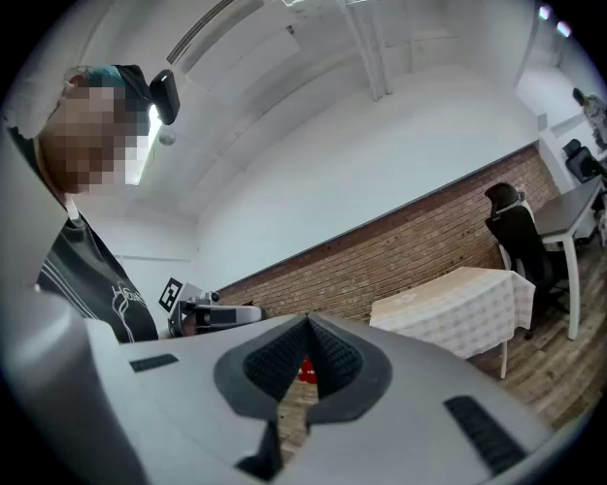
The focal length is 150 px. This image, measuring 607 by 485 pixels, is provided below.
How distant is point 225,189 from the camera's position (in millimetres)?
2527

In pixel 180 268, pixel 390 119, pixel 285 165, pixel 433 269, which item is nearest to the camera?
pixel 433 269

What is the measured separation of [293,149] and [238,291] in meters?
2.355

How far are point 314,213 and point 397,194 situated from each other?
864mm

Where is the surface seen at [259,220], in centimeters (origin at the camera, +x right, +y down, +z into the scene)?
(-60.5, -30.3, 196.2)

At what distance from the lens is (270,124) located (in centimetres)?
174.2

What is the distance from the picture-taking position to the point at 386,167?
1.237m

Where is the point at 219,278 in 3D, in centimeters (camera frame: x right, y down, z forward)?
(-151.0, 64.9, 236.1)

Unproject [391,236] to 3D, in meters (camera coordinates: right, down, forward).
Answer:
(0.859, -0.062, 1.288)

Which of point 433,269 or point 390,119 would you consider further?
point 390,119

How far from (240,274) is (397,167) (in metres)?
2.406

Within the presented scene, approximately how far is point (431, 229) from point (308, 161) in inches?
61.06

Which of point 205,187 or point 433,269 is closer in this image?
point 433,269

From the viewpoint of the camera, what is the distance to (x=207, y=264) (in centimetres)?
261.2

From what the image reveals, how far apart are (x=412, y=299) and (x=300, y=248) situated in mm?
1159

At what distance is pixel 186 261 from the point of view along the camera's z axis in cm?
259.5

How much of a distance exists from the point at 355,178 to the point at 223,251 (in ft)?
7.475

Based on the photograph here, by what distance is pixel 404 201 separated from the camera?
114.5cm

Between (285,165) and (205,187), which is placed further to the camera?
(205,187)

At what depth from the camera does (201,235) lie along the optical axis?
2.846 meters

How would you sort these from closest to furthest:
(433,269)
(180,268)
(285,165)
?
(433,269)
(285,165)
(180,268)

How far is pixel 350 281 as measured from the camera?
1.445 m

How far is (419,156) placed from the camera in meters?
1.079
